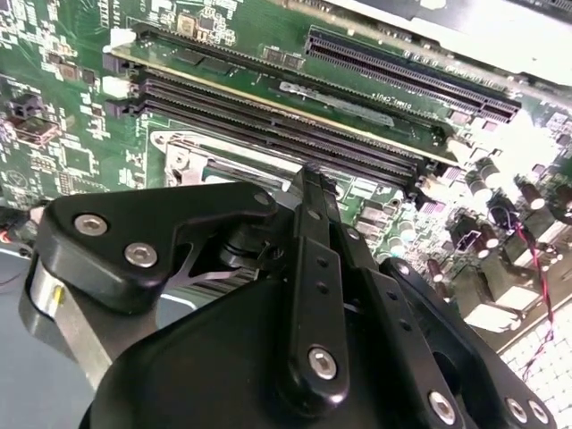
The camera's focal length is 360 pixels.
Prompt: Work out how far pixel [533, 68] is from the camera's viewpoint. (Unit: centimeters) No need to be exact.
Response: 8 centimeters

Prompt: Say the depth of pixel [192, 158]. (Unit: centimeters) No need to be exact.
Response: 18 centimeters

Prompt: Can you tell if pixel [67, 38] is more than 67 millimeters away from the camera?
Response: yes

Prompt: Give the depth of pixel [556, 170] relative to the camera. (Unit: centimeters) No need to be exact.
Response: 16 centimeters

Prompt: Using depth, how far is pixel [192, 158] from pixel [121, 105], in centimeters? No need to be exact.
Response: 4 centimeters

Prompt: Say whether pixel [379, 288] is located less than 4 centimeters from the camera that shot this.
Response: no

